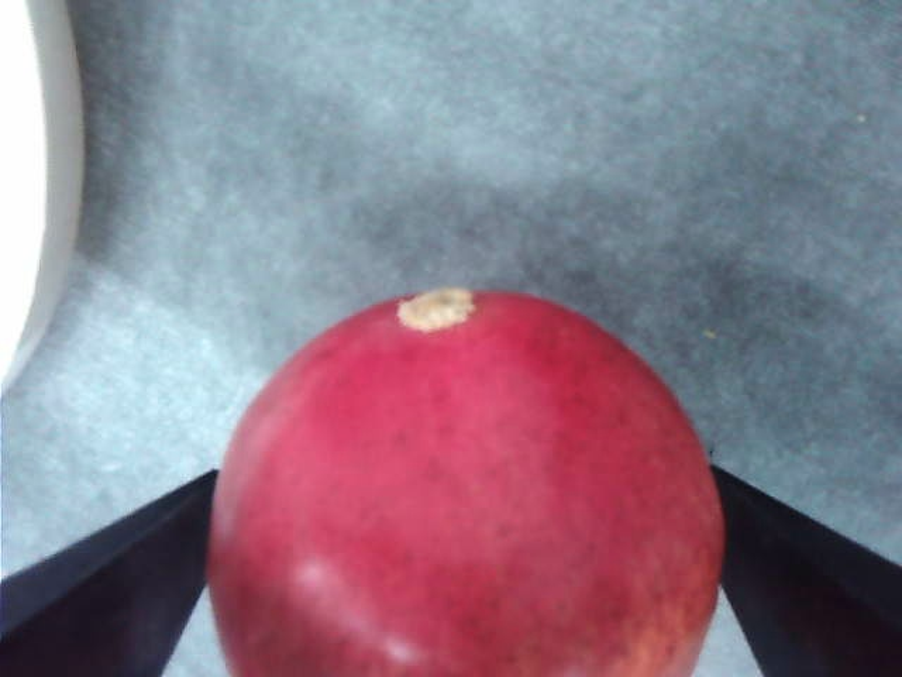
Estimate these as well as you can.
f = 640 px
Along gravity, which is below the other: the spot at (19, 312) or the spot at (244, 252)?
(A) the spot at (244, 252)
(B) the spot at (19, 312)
A
